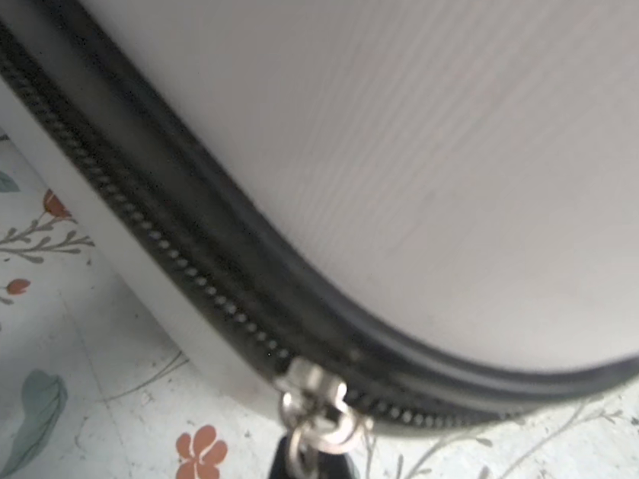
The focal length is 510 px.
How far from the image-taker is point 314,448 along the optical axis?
89 millimetres

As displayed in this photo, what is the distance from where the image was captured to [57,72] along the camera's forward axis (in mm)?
71

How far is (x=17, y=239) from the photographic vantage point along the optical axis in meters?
0.171

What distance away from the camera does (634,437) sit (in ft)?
0.729

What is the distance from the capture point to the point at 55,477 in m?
0.153

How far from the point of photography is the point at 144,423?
165 mm

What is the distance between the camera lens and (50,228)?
0.574 feet

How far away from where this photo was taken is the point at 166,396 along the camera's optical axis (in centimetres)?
17.0

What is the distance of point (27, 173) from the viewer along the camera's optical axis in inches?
7.05

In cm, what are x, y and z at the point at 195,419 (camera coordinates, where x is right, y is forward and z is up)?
(-4.0, 17.0, -5.2)
